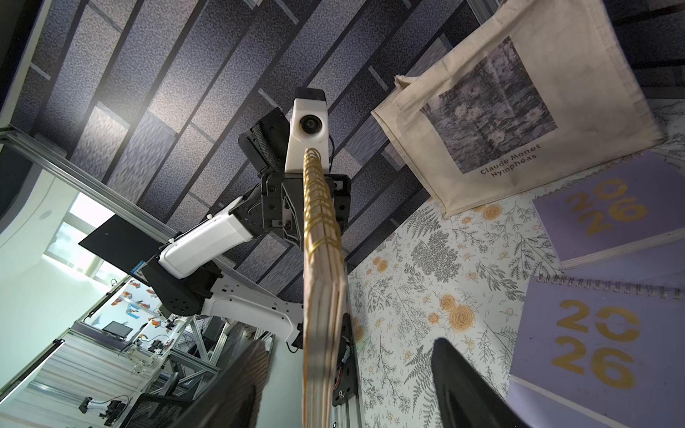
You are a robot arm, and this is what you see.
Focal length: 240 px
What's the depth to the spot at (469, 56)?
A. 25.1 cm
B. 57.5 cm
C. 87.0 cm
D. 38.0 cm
D. 38.0 cm
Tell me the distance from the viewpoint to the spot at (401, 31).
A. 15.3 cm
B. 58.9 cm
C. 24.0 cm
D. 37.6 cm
B. 58.9 cm
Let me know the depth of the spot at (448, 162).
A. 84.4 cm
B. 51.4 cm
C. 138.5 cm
B. 51.4 cm
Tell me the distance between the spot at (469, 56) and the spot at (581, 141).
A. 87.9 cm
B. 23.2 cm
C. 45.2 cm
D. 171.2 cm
B. 23.2 cm
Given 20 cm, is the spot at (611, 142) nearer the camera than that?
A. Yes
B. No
B. No
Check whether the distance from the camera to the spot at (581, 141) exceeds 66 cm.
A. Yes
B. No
B. No
